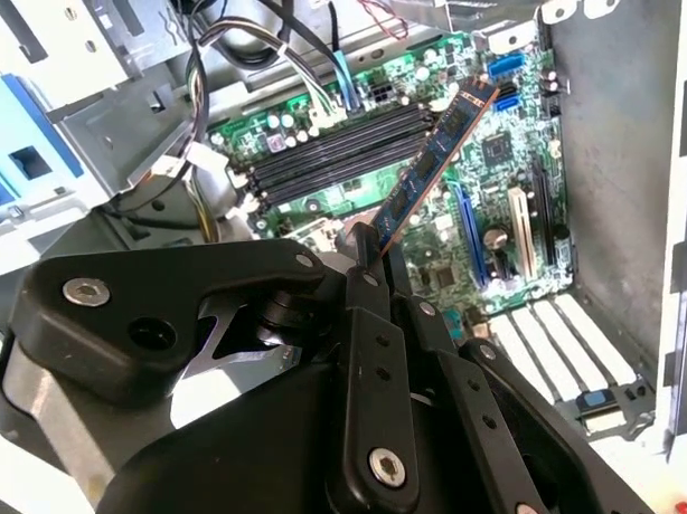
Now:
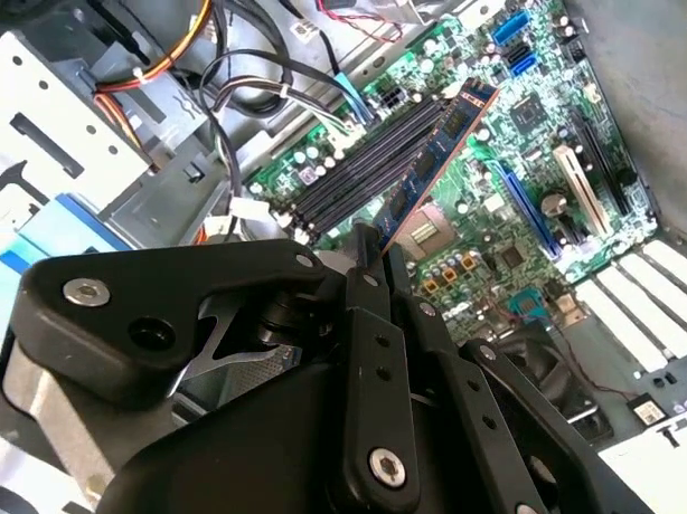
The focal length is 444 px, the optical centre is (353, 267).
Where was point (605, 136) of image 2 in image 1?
[554, 191]
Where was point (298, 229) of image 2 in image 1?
[249, 194]
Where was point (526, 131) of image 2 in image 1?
[491, 164]
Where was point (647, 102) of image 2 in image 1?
[600, 171]
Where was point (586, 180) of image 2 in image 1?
[529, 224]
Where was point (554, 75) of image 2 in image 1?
[529, 121]
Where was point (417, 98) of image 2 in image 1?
[405, 101]
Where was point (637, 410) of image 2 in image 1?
hidden
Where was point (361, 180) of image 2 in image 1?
[327, 164]
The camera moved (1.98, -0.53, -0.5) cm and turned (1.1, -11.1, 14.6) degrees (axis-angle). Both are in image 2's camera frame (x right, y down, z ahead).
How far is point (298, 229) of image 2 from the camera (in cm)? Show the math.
In image 1: (249, 194)
Lens distortion: small
Corrected for the turn = (249, 194) rotated by (-1.1, 11.1, -14.6) degrees = (323, 222)
Parallax in x = 323 - 298 = 25 px
Pixels from centre = 323 - 353 = -30 px
Depth = (focal length × move right - pixels from centre × move ahead) / parallax = (444 × 1.98 - (-30) × (-0.5)) / 25 = (879.12 - 15) / 25 = 864.12 / 25 = 34.6 cm
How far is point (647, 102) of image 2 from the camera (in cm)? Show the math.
In image 1: (600, 171)
Lens distortion: small
Corrected for the turn = (600, 171) rotated by (-1.1, 11.1, -14.6) degrees = (687, 89)
Parallax in x = 687 - 647 = 40 px
Pixels from centre = 687 - 353 = 334 px
Depth = (focal length × move right - pixels from centre × move ahead) / parallax = (444 × 1.98 - 334 × (-0.5)) / 40 = (879.12 - (-167)) / 40 = 1046.12 / 40 = 26.2 cm
